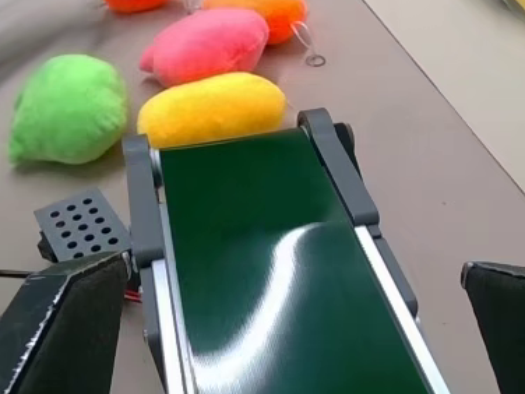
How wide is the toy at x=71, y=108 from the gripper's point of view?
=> My estimate is 8 centimetres.
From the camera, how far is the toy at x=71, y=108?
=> That's 36 centimetres.
